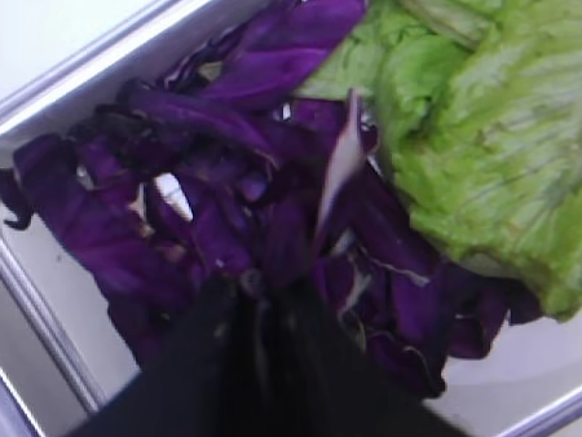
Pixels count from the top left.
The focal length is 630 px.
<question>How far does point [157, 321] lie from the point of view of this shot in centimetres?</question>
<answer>18.1cm.</answer>
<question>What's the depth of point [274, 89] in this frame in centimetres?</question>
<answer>17.4cm.</answer>
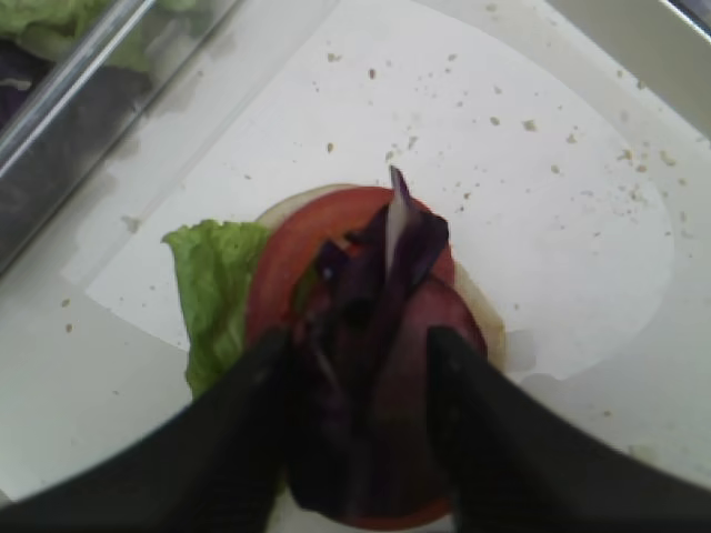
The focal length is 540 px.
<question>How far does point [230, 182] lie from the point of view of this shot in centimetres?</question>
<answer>17.5cm.</answer>
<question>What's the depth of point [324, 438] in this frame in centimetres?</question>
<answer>12.3cm.</answer>
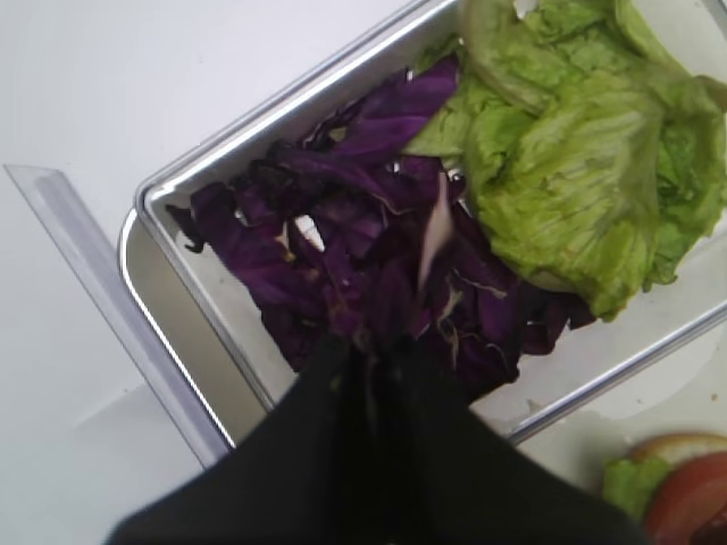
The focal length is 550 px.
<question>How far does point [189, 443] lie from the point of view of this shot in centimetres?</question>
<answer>23.2cm.</answer>
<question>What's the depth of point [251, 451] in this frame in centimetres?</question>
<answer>7.4cm.</answer>
